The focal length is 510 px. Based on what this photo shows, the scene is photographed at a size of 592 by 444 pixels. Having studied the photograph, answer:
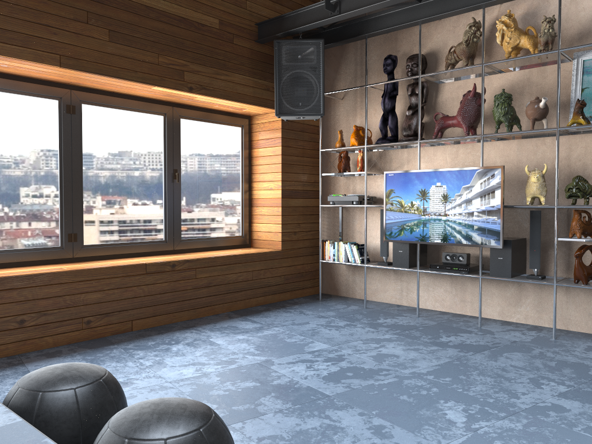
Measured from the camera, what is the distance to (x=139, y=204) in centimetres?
459

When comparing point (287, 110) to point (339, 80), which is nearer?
point (287, 110)

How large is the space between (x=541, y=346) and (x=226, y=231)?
3.11 meters

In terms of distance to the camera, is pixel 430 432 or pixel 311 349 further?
pixel 311 349

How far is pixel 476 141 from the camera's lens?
4.54 metres

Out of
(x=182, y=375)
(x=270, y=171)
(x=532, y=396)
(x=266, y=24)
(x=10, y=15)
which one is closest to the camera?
(x=532, y=396)

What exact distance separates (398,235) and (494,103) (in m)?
1.34

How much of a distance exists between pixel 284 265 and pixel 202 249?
0.86m

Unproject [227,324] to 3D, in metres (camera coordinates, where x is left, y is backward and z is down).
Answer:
(0.57, -4.29, 0.86)

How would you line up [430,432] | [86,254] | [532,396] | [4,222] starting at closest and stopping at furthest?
[430,432]
[532,396]
[4,222]
[86,254]

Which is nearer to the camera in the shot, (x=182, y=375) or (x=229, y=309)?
(x=182, y=375)

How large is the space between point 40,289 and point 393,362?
242 centimetres

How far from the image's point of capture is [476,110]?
4.23m

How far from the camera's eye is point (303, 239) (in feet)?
18.2

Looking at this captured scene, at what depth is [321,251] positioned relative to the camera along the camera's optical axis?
5.30 metres

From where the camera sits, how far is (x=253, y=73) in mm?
4939

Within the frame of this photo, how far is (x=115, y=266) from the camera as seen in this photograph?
393 cm

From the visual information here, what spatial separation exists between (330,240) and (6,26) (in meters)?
3.32

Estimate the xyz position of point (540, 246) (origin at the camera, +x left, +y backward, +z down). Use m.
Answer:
(-1.91, -3.99, 0.20)

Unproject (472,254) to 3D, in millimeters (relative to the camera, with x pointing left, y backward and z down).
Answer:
(-1581, -4606, 303)

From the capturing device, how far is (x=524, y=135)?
4183mm

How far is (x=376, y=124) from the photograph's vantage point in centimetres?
525

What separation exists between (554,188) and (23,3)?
413 centimetres
